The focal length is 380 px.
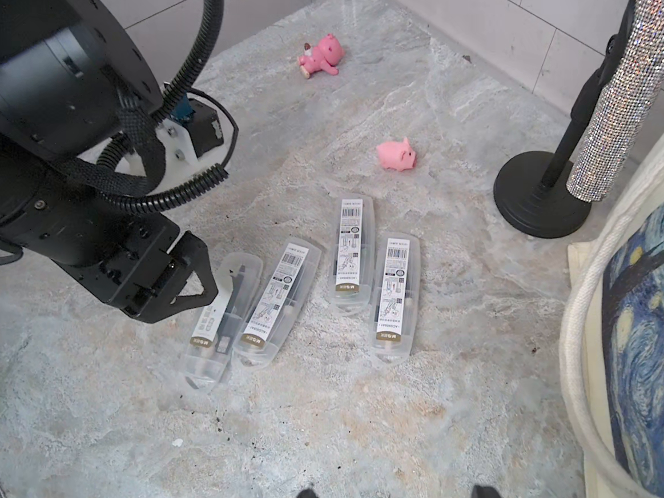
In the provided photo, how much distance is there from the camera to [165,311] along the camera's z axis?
33.4cm

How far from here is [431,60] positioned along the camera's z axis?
1.950 ft

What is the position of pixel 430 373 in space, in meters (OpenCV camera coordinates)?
(0.099, 0.116, 0.361)

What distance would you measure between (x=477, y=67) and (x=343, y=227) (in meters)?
0.34

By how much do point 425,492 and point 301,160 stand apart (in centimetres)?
39.4

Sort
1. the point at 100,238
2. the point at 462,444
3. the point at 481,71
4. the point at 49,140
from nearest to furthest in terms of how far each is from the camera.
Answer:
the point at 49,140 → the point at 100,238 → the point at 462,444 → the point at 481,71

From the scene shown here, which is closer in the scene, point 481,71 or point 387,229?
point 387,229

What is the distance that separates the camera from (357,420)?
0.35m

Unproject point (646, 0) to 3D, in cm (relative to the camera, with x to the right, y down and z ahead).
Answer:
(20.4, -15.1, 23.1)

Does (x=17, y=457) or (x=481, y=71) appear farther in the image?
(x=481, y=71)

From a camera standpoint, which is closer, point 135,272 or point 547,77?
point 135,272

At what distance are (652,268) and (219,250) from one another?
1.378 feet

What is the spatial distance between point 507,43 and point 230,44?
44.7cm

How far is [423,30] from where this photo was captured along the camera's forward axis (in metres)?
0.64

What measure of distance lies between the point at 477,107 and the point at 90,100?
0.47 m

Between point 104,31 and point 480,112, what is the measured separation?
17.85 inches

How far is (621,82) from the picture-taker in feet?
0.84

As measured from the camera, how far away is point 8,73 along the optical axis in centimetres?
20.4

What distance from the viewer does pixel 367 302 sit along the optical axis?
0.41 m

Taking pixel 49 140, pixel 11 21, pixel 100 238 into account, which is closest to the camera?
pixel 11 21

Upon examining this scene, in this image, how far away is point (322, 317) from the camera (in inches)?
16.15

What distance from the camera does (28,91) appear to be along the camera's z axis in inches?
8.19

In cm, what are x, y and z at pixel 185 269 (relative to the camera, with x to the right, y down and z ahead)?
(-11.1, 1.7, 32.8)
